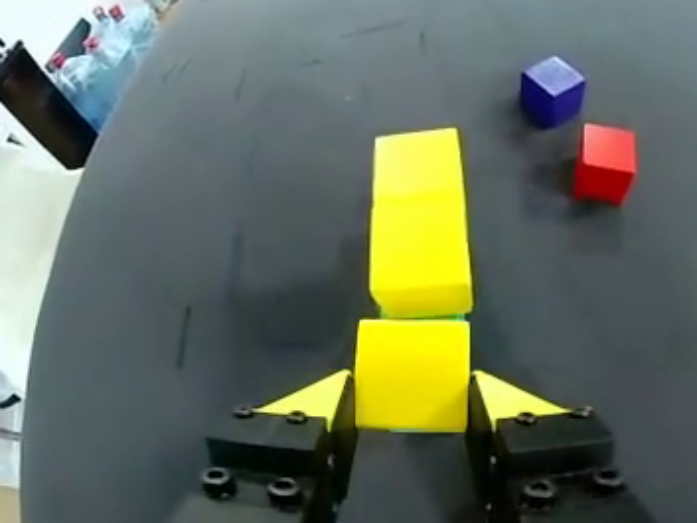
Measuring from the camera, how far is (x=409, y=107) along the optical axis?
10.77 inches

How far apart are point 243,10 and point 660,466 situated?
1.814 feet

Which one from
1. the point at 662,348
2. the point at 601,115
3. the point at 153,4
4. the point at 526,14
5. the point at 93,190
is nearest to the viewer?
the point at 662,348

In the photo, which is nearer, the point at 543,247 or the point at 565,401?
the point at 565,401

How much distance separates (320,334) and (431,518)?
111mm

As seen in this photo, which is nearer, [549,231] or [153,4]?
[549,231]

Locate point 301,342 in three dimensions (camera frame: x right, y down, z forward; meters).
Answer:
(-0.026, 0.044, 0.224)

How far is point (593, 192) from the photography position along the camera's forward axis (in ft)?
0.661

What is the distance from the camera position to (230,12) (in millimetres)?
422

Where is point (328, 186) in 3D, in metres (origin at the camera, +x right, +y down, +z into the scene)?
(-0.013, -0.047, 0.262)

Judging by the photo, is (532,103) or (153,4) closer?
(532,103)

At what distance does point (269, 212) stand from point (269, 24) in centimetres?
24.2

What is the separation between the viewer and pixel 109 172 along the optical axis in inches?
13.65

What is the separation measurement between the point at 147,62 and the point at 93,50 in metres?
1.448

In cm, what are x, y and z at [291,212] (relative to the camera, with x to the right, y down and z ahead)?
(-3.7, -3.1, 26.2)

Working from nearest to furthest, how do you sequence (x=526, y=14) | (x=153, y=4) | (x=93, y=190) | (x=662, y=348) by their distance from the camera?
(x=662, y=348) < (x=526, y=14) < (x=93, y=190) < (x=153, y=4)

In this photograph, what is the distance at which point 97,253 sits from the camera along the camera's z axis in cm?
30.4

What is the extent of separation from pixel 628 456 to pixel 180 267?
0.940 feet

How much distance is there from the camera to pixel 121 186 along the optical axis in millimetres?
331

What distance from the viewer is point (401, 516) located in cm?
17.1

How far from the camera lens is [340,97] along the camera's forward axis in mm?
297

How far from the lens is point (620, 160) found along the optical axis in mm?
180

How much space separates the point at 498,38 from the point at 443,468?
0.307 m
